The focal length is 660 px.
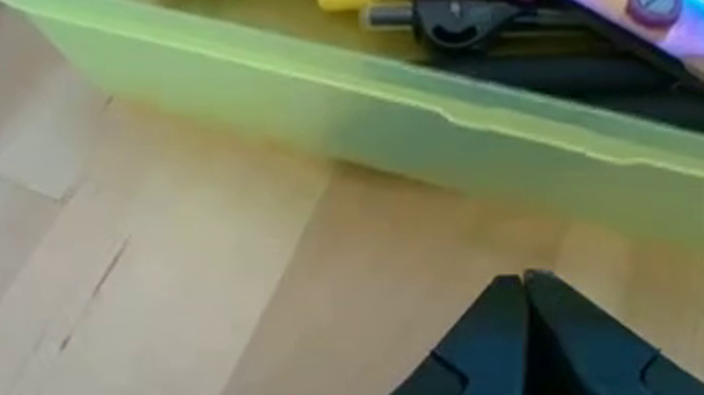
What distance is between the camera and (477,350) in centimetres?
7.7

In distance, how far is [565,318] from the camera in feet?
0.276

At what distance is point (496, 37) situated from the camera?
0.144 m

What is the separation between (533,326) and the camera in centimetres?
8.7

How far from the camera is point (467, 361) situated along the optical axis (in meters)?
0.074

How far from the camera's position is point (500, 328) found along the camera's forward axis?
0.083m

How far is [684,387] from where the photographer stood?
0.062m

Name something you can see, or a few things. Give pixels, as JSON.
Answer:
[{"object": "wall", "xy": [414, 123]}]
